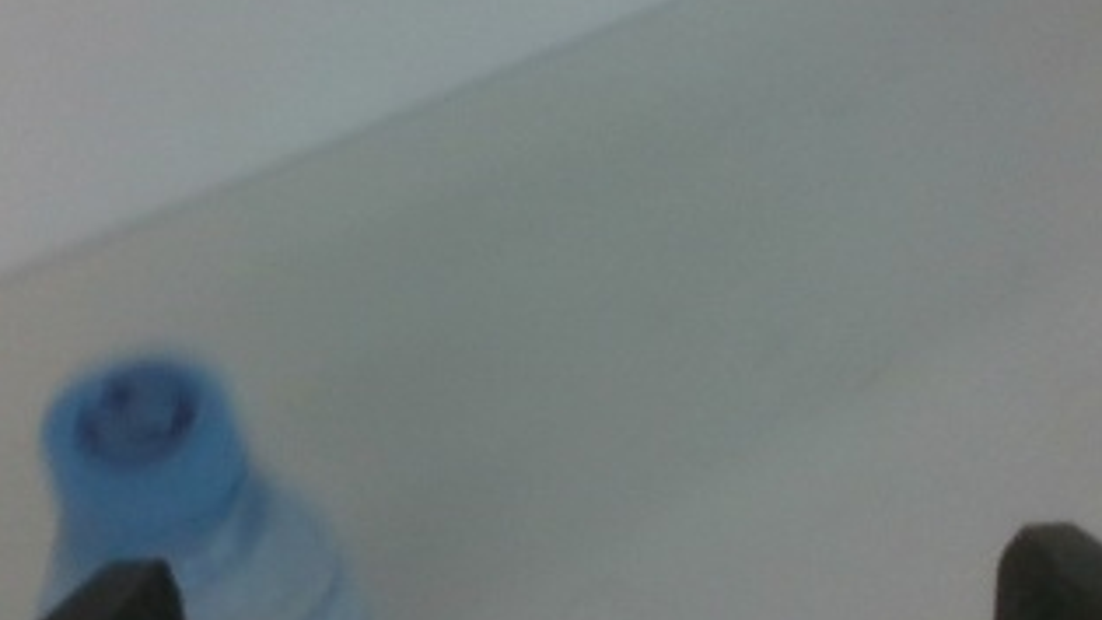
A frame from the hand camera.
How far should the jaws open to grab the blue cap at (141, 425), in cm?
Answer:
~2.9 cm.
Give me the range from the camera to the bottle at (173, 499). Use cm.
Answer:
~26.1 cm.
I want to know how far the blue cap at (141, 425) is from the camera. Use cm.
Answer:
~26.7 cm.
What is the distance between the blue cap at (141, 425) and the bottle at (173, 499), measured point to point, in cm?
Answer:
~1.5 cm.
